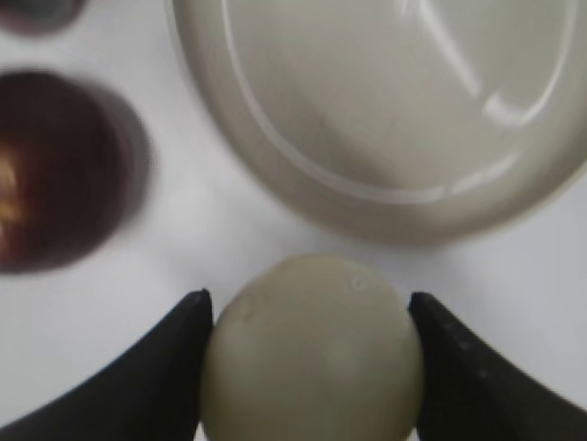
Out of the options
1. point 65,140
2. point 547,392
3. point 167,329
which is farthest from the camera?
point 65,140

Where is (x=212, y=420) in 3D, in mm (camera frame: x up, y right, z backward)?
(-40, -16, -96)

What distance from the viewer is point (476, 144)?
0.236 meters

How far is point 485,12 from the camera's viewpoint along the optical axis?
229 millimetres

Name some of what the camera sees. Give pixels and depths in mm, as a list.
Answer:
- egg [312,353]: 89 mm

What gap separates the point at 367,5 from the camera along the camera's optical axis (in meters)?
0.223

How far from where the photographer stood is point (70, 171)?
171mm

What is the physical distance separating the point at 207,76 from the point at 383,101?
0.282 feet

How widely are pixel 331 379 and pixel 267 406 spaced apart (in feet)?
0.042

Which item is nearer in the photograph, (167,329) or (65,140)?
(167,329)

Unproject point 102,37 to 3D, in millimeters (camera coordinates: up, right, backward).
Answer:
(84, -88, -217)

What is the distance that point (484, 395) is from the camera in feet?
0.248

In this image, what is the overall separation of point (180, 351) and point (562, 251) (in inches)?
9.06

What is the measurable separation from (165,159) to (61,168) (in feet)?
0.206

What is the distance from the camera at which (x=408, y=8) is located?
0.737 feet

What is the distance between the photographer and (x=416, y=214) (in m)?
0.235

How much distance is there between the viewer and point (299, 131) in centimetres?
22.8

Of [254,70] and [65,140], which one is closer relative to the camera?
[65,140]
